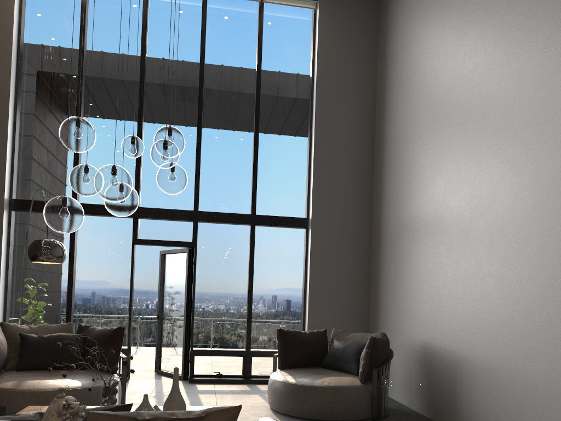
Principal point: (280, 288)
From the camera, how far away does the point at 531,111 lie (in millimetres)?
3810

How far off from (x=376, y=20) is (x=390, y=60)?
1.07 meters

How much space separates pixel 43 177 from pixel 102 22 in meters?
2.46

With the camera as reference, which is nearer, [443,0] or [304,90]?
[443,0]

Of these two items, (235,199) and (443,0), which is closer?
(443,0)

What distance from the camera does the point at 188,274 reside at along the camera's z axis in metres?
7.15

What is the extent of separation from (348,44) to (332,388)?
5.37 metres

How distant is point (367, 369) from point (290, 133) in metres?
4.12

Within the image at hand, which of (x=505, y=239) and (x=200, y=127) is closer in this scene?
(x=505, y=239)

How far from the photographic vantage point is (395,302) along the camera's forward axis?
249 inches

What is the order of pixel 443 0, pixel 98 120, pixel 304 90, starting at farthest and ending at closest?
1. pixel 304 90
2. pixel 98 120
3. pixel 443 0

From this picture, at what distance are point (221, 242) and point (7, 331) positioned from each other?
10.4ft

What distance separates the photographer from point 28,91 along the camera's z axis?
6.86 meters

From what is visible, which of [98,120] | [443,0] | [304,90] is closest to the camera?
[443,0]

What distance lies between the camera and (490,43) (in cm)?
442

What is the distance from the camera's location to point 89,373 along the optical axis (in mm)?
4922

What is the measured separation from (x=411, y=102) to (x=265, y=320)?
365cm

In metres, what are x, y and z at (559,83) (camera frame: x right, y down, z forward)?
(2.04, -1.50, 3.51)

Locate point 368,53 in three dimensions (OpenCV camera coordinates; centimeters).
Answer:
(137, -362, 741)

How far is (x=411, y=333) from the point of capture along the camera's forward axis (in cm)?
581

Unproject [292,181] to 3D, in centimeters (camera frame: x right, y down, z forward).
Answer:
(18, -166, 745)

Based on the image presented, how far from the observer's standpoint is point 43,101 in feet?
22.6

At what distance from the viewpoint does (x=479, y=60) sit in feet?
15.0
